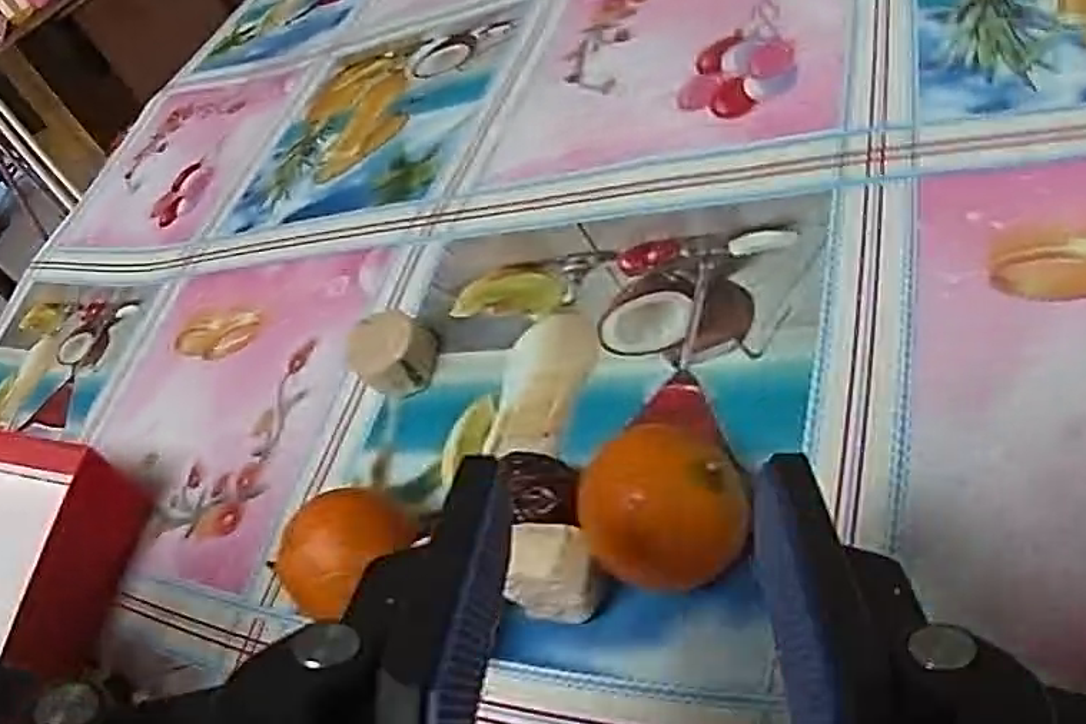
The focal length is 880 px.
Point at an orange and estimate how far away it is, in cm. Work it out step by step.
Location: (664, 504)
Edges: (662, 422), (662, 590)
Span in the image = 590 − 422 = 168 px
True span ≈ 3.1 cm
Depth = focal length × true span ÷ span in the image = 880 × 3.1 ÷ 168 = 16.2 cm
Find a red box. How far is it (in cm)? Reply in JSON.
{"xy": [52, 607], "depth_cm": 20.5}
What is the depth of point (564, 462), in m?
0.199
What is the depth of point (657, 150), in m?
0.263
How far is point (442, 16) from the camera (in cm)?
40.9
